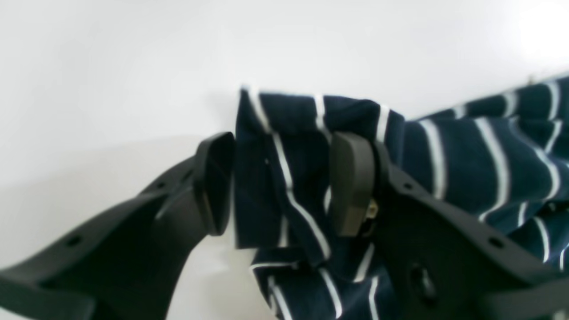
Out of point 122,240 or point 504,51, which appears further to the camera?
point 504,51

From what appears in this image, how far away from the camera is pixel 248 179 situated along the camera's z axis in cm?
11.2

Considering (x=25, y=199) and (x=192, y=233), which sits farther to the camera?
(x=25, y=199)

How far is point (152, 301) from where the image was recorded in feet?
0.227

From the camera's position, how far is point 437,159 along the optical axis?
116mm

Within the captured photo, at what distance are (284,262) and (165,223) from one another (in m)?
0.071

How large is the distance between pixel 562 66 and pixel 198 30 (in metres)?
0.187

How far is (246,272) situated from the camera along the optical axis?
148mm

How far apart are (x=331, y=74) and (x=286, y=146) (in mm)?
41

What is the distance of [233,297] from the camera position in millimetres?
154

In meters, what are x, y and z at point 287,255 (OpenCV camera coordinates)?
(-0.001, 0.048, 0.124)

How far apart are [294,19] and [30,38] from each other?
0.115m

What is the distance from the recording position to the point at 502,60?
0.122 meters

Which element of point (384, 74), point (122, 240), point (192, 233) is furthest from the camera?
point (384, 74)

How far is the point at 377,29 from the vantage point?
0.112 metres

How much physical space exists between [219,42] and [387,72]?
3.17 inches

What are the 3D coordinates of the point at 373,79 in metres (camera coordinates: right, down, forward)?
(0.041, -0.041, 0.118)

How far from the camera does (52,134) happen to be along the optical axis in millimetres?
114

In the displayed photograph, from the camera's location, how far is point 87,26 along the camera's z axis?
0.102 m

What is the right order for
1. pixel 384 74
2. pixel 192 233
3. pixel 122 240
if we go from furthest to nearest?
pixel 384 74 → pixel 192 233 → pixel 122 240

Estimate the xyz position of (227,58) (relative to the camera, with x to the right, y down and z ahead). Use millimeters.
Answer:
(-28, -47, 110)

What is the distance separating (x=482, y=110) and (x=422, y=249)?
0.104 m
